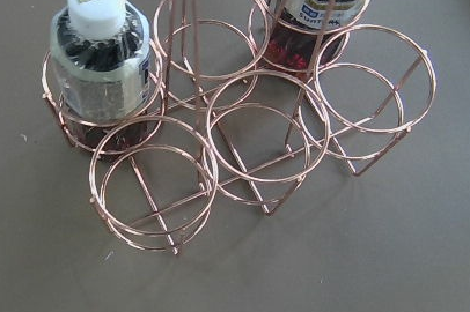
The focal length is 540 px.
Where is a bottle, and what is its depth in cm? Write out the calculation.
Pixel: (98, 45)
Opposite edges: (51, 63), (149, 59)
Apparent span = √((149 - 51)² + (63 - 59)²) = 98 px
Physical span ≈ 5.8 cm
Depth = focal length × physical span / apparent span = 540 × 5.8 / 98 = 32.0 cm
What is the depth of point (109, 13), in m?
0.285
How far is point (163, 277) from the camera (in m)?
0.456
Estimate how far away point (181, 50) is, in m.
0.513
